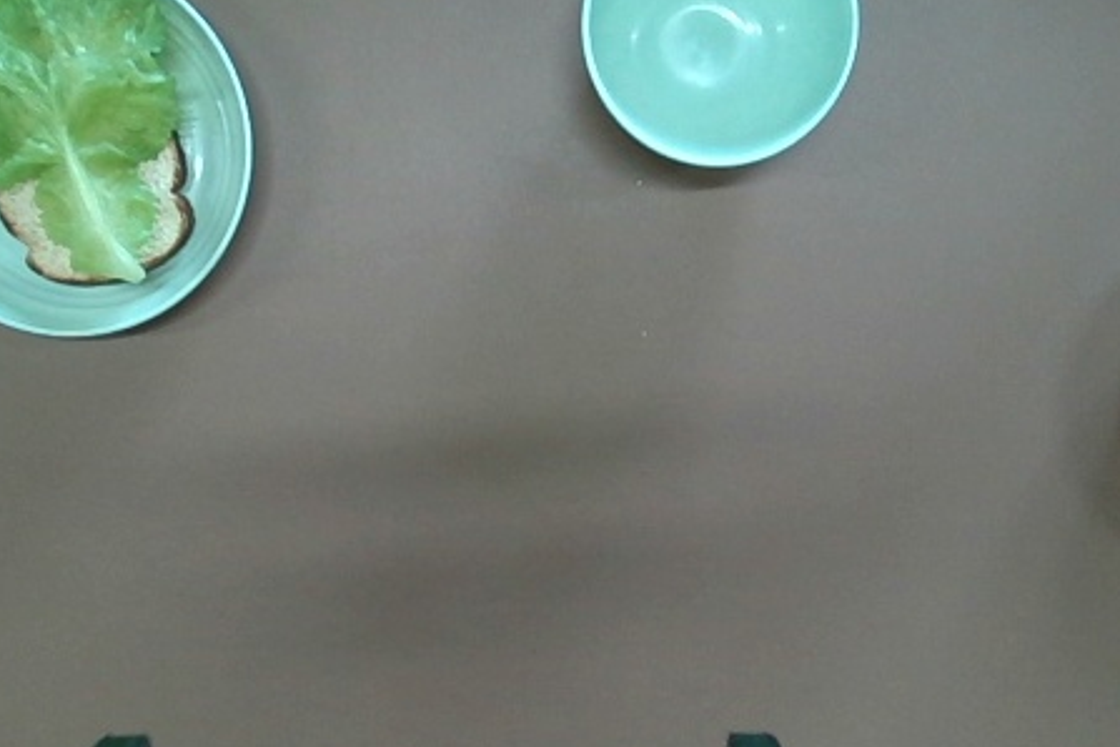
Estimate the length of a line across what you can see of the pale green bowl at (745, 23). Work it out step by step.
Physical size ≈ 13.4 cm
Opposite edges: (582, 23), (858, 23)
Size in pixels = 858 - 582 = 276 px
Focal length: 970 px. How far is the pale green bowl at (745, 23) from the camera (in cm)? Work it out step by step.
Distance from the camera = focal length * physical size / size in pixels = 970 * 13.4 / 276 = 47.1 cm
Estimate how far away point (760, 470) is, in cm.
54.9
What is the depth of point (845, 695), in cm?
56.5
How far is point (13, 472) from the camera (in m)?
0.550
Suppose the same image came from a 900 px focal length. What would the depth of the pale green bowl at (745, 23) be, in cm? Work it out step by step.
Distance from the camera = focal length * physical size / size in pixels = 900 * 13.4 / 276 = 43.7 cm
